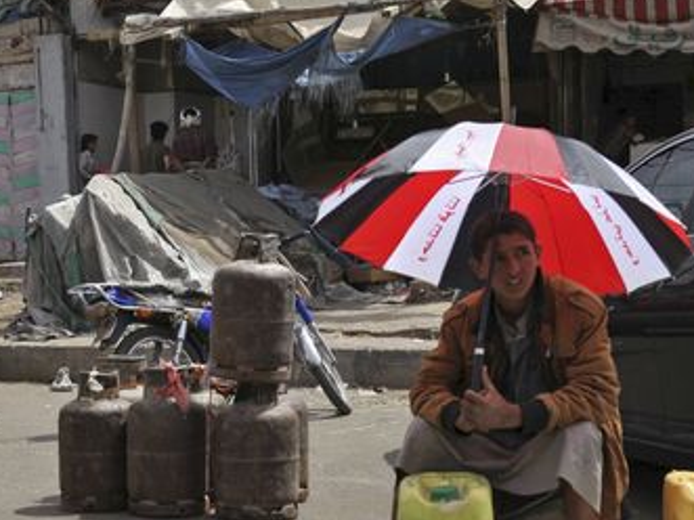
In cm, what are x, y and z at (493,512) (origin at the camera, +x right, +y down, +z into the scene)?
(50, 86, 506)

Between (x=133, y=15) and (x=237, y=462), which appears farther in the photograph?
(x=133, y=15)

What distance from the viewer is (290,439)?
719cm

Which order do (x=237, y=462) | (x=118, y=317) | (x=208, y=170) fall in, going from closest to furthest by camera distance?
1. (x=237, y=462)
2. (x=118, y=317)
3. (x=208, y=170)

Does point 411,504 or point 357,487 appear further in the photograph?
point 357,487

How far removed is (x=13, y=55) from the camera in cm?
2157

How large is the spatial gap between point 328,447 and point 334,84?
37.5 feet

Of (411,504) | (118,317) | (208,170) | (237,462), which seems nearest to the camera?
(411,504)

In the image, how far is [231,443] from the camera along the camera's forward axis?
282 inches

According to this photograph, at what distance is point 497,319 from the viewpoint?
5.18 m

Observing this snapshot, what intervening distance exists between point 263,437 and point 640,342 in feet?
5.97

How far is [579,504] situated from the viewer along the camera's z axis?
4.99 m

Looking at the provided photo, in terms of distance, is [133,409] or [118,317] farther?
[118,317]

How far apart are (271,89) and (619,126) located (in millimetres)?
4806

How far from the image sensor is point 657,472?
800 centimetres

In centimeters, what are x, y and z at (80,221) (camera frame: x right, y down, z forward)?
(-287, -43, 1574)

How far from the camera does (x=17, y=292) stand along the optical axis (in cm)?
1938

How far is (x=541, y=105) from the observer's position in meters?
21.7

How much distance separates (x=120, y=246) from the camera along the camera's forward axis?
15548 mm

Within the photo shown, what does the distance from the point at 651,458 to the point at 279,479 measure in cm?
174

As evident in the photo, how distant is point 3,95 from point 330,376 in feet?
41.3

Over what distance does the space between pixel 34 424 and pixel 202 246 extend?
5.58 meters

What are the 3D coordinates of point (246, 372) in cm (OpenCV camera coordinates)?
(-50, 56, 732)
